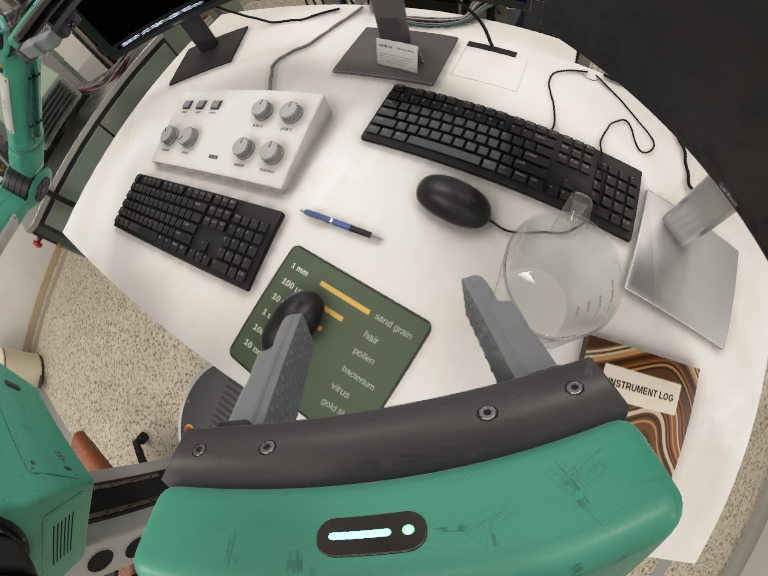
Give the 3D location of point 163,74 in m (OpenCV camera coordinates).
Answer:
(-0.669, -0.648, 0.748)

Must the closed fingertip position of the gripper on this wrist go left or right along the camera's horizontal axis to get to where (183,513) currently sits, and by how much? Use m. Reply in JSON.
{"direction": "left", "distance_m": 0.044}

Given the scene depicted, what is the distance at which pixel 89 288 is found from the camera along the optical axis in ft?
5.117

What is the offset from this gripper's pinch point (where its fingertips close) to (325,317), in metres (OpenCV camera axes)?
(-0.079, 0.027, 0.290)

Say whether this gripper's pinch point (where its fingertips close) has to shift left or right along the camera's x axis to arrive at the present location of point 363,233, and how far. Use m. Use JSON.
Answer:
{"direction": "left", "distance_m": 0.029}

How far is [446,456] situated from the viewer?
6.0 cm

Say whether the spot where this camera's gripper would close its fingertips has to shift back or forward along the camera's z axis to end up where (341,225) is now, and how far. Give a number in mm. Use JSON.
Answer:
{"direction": "forward", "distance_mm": 313}

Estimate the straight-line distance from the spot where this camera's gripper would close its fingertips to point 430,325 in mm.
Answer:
271

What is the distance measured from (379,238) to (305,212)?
0.123 meters

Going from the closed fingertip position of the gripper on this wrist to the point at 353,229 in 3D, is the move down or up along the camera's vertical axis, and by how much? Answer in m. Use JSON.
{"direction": "up", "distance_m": 0.094}

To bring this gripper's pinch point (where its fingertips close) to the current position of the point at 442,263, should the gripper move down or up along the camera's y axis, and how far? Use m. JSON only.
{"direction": "up", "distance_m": 0.044}

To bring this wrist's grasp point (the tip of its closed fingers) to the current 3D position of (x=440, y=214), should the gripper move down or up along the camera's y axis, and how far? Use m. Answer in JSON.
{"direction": "up", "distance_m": 0.110}

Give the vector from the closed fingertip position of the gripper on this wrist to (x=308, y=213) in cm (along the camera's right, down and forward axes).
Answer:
(-11.2, -12.3, 32.8)

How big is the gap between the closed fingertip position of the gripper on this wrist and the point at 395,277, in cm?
29.1

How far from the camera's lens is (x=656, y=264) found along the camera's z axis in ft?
1.246

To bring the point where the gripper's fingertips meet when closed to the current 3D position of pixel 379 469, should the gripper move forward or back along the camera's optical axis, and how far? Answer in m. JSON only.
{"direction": "back", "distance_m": 0.104}

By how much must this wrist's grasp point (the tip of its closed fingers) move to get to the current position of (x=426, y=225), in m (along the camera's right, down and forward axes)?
(0.058, -0.098, 0.300)

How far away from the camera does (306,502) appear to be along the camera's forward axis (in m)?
0.055
